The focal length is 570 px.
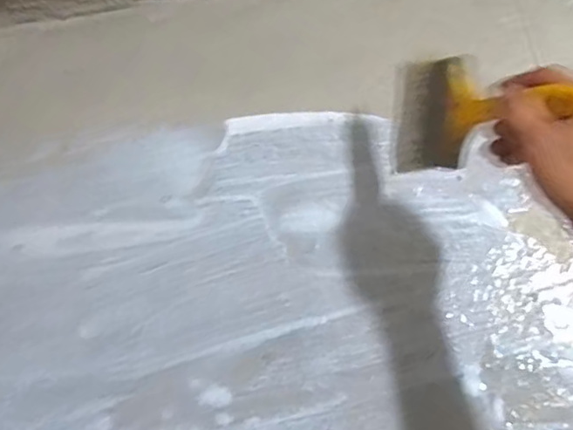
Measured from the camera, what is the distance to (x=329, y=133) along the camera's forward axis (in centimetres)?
65.2

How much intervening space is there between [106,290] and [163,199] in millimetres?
117

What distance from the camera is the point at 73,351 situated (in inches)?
23.98

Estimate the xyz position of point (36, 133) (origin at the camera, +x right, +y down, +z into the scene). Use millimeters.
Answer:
(-310, -101, 700)

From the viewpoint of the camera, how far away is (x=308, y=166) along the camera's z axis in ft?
2.113

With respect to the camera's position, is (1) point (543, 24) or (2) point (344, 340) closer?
(2) point (344, 340)

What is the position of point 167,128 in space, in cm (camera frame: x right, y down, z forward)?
(-14.6, -10.6, 68.9)

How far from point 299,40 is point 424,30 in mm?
151

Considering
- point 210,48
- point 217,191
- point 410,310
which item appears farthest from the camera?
point 210,48

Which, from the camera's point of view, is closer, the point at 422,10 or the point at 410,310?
the point at 410,310

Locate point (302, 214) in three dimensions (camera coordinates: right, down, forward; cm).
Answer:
(1.7, -0.1, 62.8)

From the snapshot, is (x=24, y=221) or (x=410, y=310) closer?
(x=410, y=310)

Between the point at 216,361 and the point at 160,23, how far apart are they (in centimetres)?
43.1

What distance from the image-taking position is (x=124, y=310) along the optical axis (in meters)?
0.619

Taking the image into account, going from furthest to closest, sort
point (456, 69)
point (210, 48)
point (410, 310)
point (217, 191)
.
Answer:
point (210, 48) → point (217, 191) → point (410, 310) → point (456, 69)

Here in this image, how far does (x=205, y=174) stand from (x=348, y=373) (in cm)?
26.6

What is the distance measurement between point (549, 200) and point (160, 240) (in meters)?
0.411

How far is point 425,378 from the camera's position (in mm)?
566

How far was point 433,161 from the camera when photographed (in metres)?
0.505

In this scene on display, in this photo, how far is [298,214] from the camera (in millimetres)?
628

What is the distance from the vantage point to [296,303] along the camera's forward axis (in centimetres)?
60.1

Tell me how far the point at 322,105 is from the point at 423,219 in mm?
178

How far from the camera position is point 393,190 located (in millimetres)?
624
